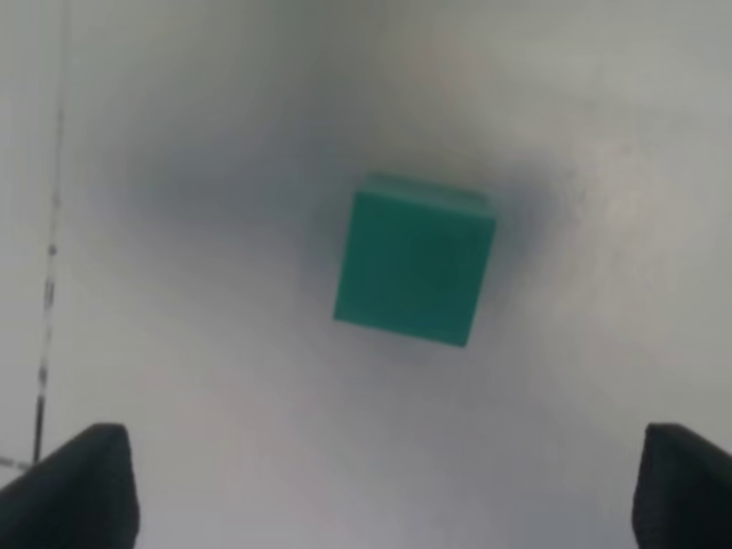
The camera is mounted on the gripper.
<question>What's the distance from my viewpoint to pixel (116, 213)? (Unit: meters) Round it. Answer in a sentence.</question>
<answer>I'd say 0.25 meters.</answer>
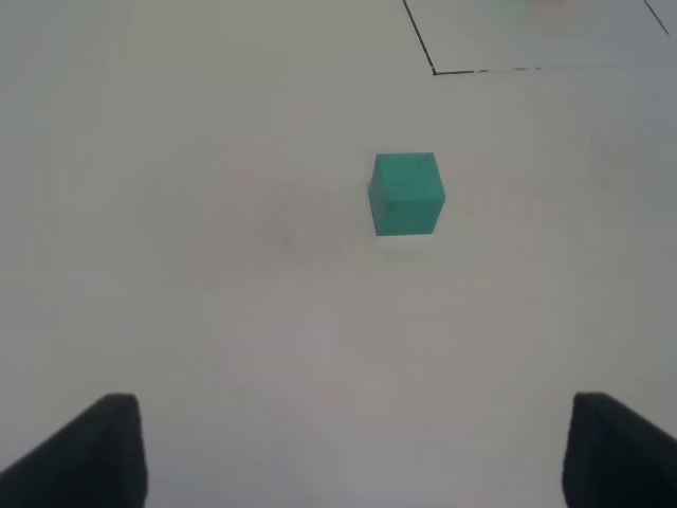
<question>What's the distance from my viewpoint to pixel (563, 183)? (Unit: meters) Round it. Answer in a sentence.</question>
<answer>I'd say 0.47 meters.</answer>
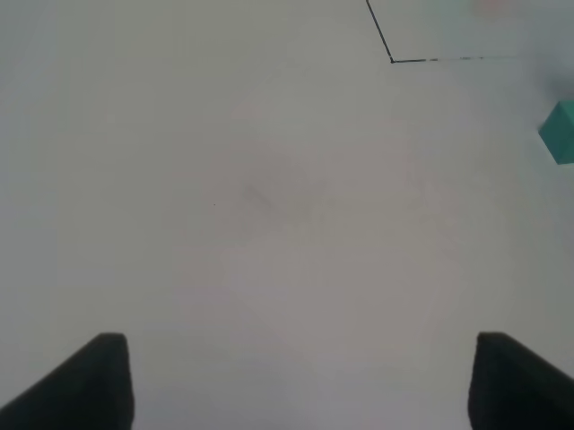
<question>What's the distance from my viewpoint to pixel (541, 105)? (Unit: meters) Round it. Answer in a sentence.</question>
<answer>I'd say 0.51 meters.</answer>
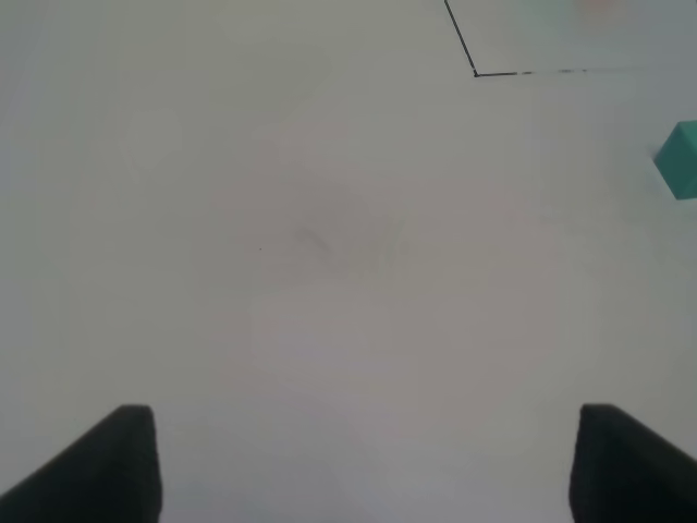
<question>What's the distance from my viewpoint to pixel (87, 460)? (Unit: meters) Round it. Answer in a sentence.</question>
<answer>I'd say 0.10 meters.</answer>
